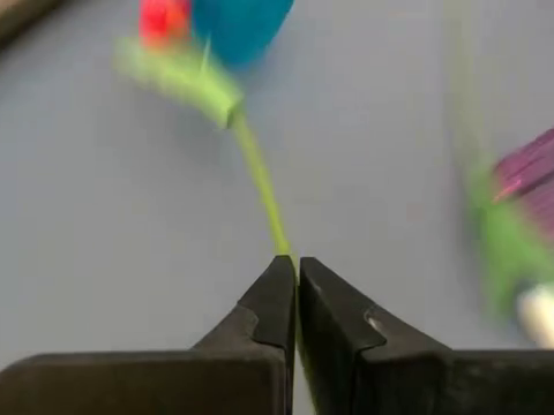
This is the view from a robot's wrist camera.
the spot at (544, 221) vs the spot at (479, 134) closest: The spot at (544, 221)
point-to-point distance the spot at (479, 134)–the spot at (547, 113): 8 cm
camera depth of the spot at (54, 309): 20 cm
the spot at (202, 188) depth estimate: 24 cm
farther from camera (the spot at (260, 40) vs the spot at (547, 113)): The spot at (547, 113)
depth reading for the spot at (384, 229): 26 cm
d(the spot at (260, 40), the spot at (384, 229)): 15 cm
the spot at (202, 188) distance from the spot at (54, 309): 11 cm
